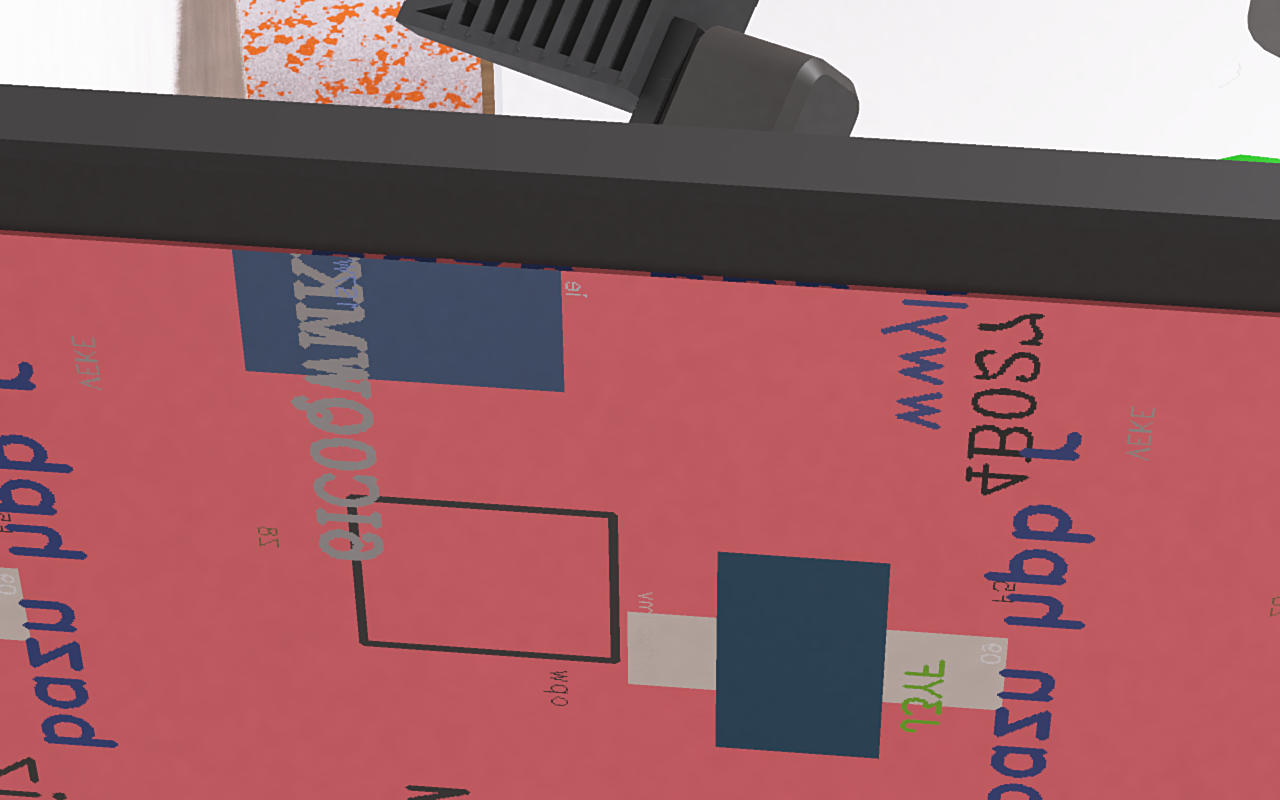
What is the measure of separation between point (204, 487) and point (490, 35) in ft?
1.56

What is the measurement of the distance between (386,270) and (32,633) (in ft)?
0.19

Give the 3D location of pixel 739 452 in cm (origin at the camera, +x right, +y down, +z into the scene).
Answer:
(0.8, 0.4, 33.6)

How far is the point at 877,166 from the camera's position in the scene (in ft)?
1.04

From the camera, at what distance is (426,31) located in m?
0.83

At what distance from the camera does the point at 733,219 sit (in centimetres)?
31.7

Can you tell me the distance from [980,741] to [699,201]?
0.223 ft

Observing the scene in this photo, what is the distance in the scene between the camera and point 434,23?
32.45 inches

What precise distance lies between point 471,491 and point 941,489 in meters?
0.04

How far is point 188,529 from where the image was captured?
0.35 metres

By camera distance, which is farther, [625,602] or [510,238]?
[625,602]

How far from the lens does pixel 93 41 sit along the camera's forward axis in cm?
98.2

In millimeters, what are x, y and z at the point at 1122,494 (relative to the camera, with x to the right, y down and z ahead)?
(39, 8, 335)

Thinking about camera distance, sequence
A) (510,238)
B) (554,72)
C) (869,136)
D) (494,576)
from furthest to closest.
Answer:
(869,136) → (554,72) → (494,576) → (510,238)

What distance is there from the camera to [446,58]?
7.611 feet

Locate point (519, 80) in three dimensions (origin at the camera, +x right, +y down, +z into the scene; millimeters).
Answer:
(-29, -78, 1022)

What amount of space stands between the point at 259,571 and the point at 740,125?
1.419 ft

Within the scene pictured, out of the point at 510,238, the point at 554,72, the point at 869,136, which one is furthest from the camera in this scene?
the point at 869,136

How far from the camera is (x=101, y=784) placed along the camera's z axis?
378mm

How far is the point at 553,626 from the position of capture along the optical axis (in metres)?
0.35

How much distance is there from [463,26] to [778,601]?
481 millimetres

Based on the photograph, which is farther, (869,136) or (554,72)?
(869,136)

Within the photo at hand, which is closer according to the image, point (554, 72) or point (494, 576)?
point (494, 576)
